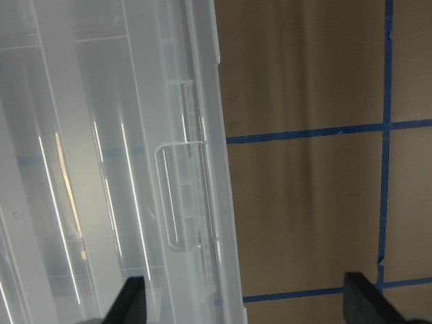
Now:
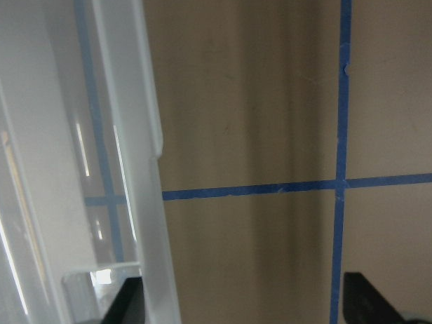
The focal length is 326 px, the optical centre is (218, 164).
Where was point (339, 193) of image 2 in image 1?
[385, 134]
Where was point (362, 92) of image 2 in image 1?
[402, 52]
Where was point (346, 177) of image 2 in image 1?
[391, 121]
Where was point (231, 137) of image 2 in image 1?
[302, 90]
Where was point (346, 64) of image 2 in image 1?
[390, 31]
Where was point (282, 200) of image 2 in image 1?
[341, 141]
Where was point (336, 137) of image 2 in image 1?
[383, 89]
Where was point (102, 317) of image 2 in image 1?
[199, 240]
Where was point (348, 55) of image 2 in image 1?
[391, 24]
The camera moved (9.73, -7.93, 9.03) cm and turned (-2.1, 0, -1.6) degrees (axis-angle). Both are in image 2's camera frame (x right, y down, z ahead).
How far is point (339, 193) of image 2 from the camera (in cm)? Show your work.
Match in image 1: (385, 134)
Lens distortion: small
Without the rotation = (385, 134) rotated by (2.1, 0, 1.6) degrees = (387, 127)
Parallax in y = 127 - 193 = -66 px
Pixels from centre = 127 - 164 = -37 px
Depth = (focal length × move down - pixels from centre × move ahead) / parallax = (326 × (-7.93) - (-37) × 9.03) / (-66) = (-2585.18 - (-334.11)) / (-66) = -2251.07 / (-66) = 34.1 cm
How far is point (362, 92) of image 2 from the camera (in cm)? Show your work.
Match in image 1: (402, 52)
Lens distortion: small
Without the rotation = (402, 52) rotated by (2.1, 0, 1.6) degrees = (408, 44)
Parallax in y = 44 - 92 = -48 px
Pixels from centre = 44 - 164 = -120 px
Depth = (focal length × move down - pixels from centre × move ahead) / parallax = (326 × (-7.93) - (-120) × 9.03) / (-48) = (-2585.18 - (-1083.6)) / (-48) = -1501.58 / (-48) = 31.3 cm
